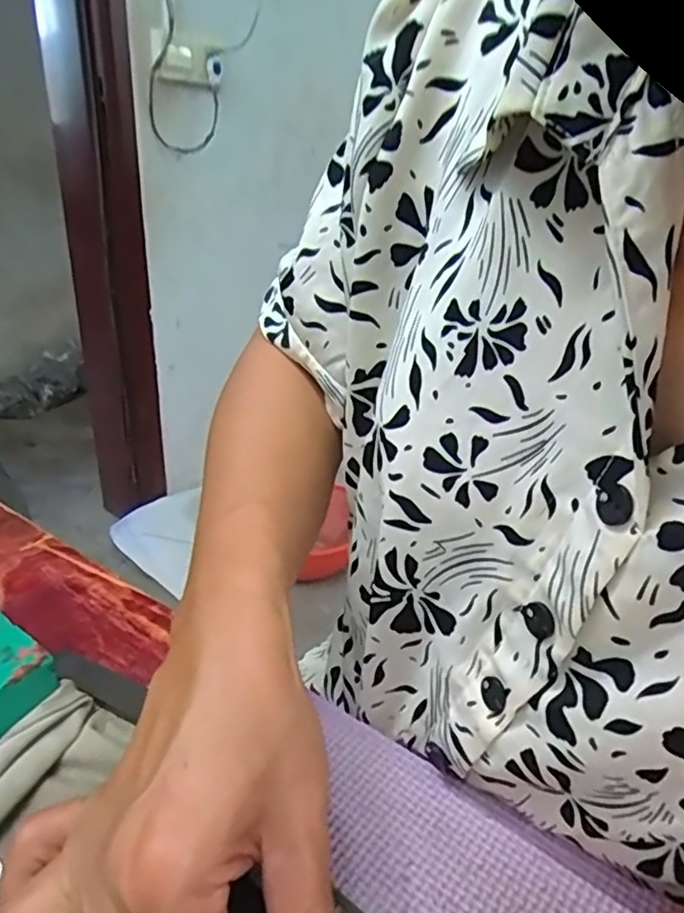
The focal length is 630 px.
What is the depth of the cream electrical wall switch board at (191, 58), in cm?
134.8
